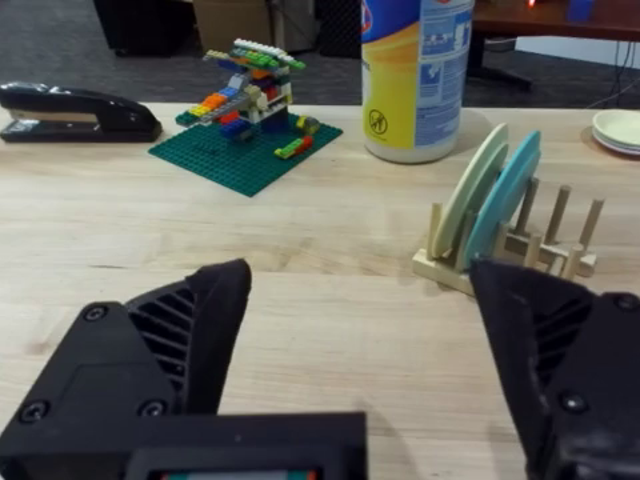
<question>Tell me the distance from the camera to the surface at (403, 304). Measure in m.</question>
<answer>0.37</answer>
<question>Give me the depth of the surface at (116, 24). Measure in m.</question>
<answer>3.19</answer>
<question>closest to cam between the surface at (482, 22) and the surface at (158, 90)?</question>
<answer>surface at (482, 22)</answer>
